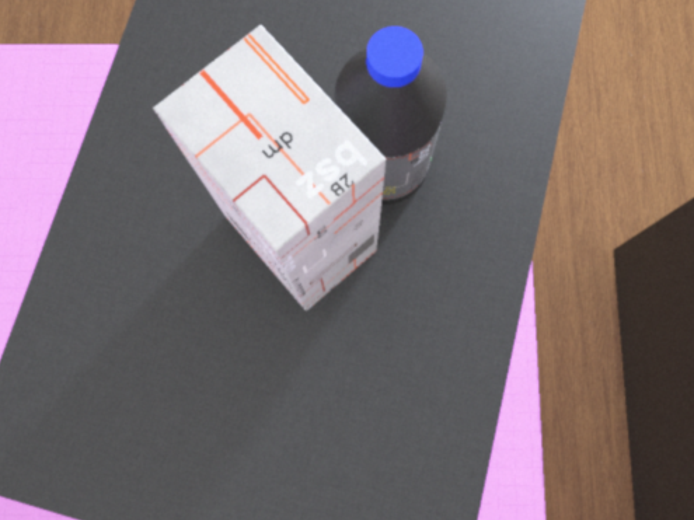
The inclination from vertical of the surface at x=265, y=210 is 90°.
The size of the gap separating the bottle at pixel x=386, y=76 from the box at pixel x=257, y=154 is 0.7 in.
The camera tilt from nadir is 11°.
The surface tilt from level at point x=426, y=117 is 61°.
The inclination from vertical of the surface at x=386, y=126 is 29°.
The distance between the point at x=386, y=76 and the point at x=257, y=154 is 3.5 in.
